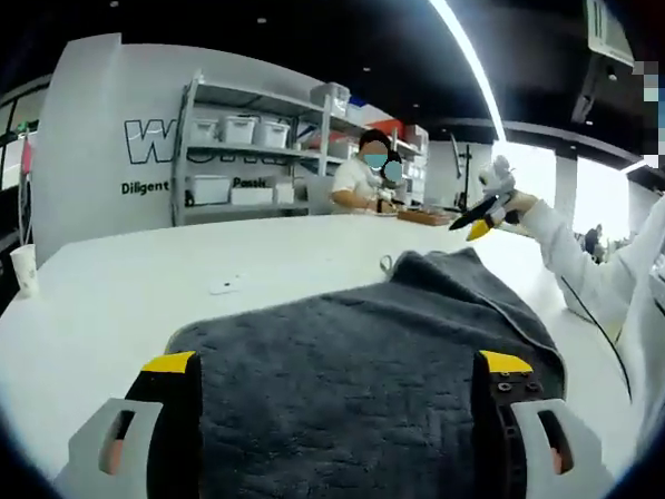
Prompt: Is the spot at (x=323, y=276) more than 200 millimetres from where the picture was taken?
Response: Yes.

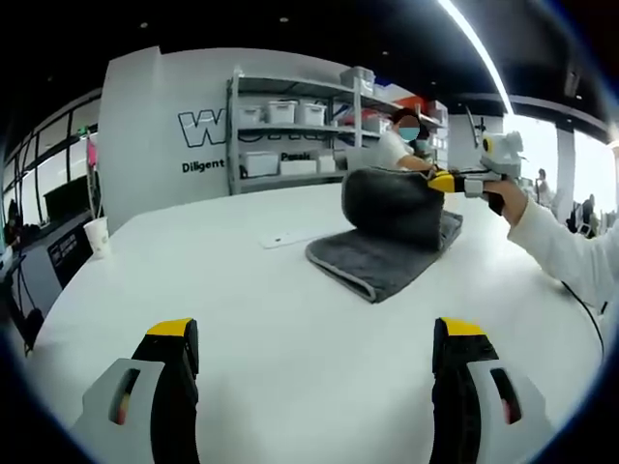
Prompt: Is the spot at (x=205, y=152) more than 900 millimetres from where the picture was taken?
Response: Yes.

